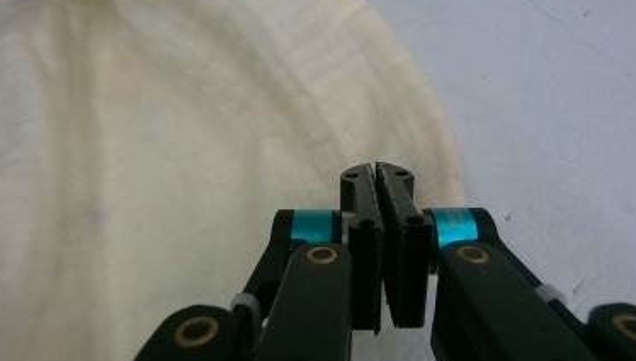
How far is point column 159, row 74 located from point column 196, row 45 (centimeters)? No need to be exact. Just the number. -> 2
What's the camera's distance to point column 5, row 355 (centimeters)? No need to be exact. Just the number. -> 10
If you measured straight from point column 5, row 355 to point column 70, row 109 with a ruler, what would you get (centimeters)? No need to be exact. Just the number. -> 9
Can you estimate how far point column 570, row 116 is from point column 352, row 72 (centimeters)? No need to be exact. Just the number. -> 8
Can you tell how far point column 159, row 74 is from the camera (centimeters)? No need to be exact. Just the number. -> 15
Where along the depth axis is point column 196, row 45, counting from the camera (centimeters)? No need to be exact. Just the number. -> 15
Range to point column 492, row 196 (centimeters)? No need to be exact. Just the number. -> 12
Tell me which of point column 70, row 109 and point column 570, row 116 sits nearer to the lens. -> point column 570, row 116
